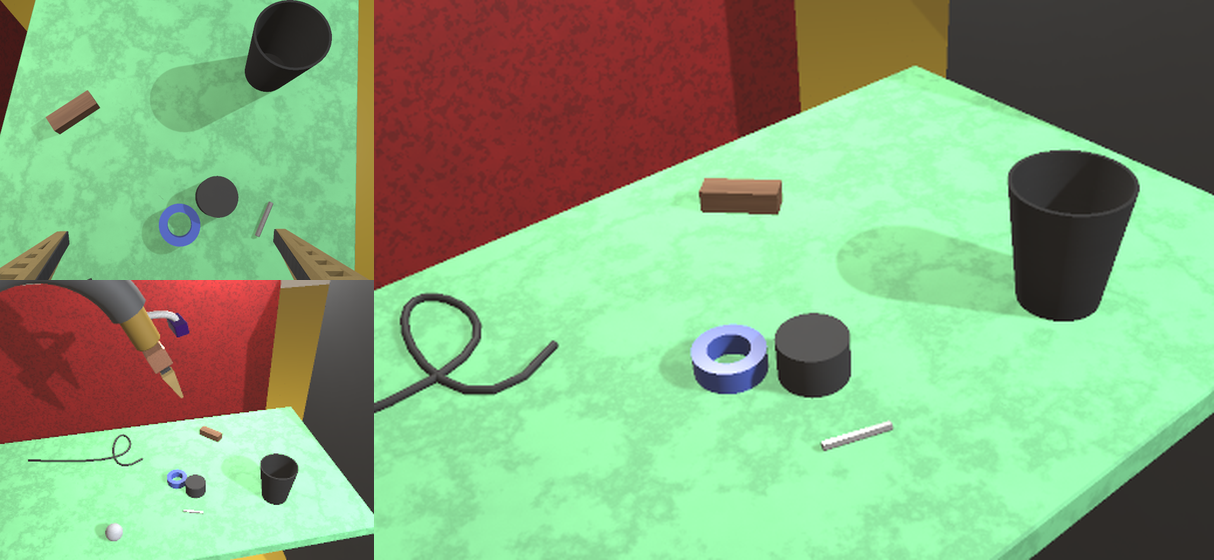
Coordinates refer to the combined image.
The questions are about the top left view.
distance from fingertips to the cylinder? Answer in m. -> 0.262 metres
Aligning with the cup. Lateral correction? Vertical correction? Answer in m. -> 0.164 metres right, then 0.109 metres up
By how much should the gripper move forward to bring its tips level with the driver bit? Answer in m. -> 0.252 metres
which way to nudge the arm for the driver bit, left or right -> right
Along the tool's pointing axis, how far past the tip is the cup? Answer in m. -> 0.326 metres
